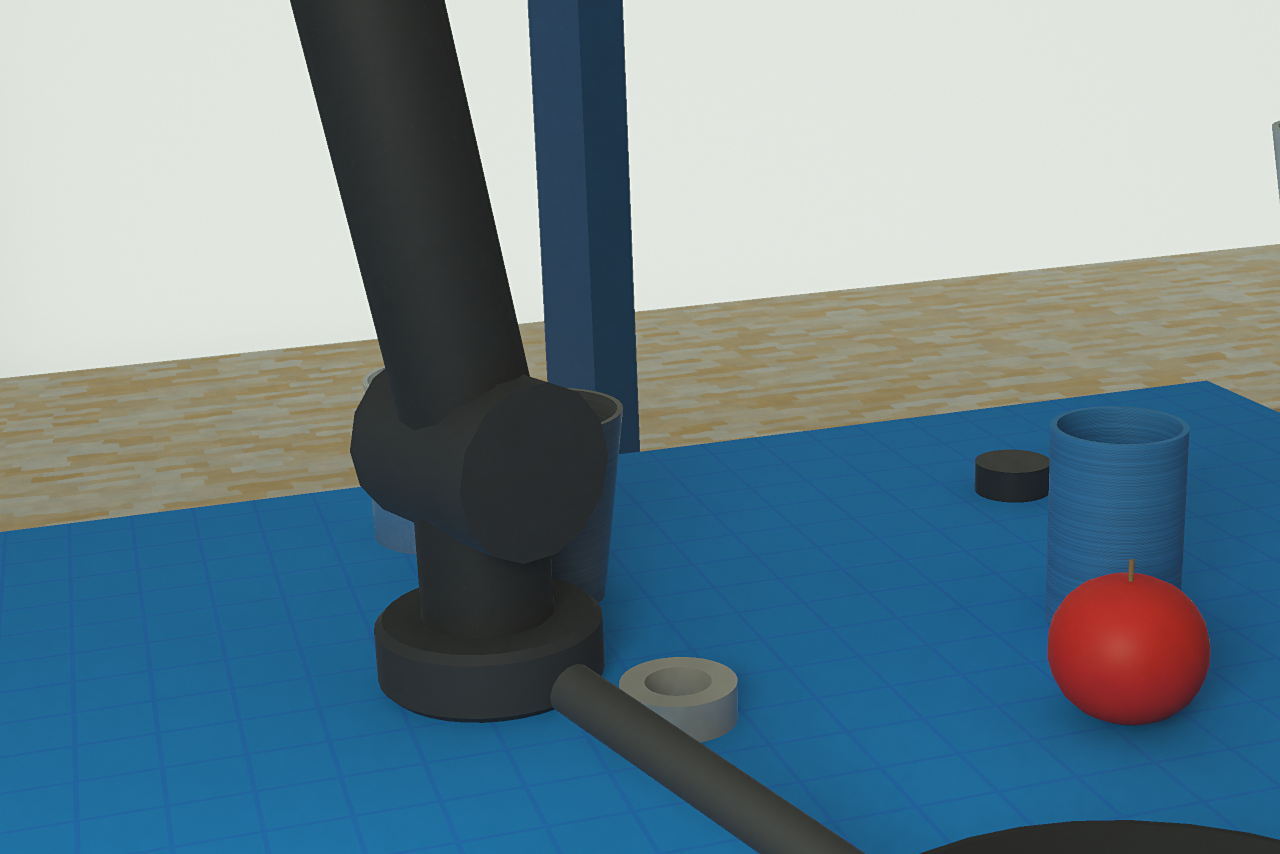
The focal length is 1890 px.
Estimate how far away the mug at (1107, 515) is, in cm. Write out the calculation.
Actual span ≈ 6.7 cm
Edge pixels: (1048, 514), (1184, 518)
Apparent span = √((1184 - 1048)² + (518 - 514)²) = 136 px
Depth = focal length · actual span / apparent span = 1890 · 6.7 / 136 = 93.1 cm
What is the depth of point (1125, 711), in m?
0.849
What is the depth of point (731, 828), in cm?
70.9
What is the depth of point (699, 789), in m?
0.718
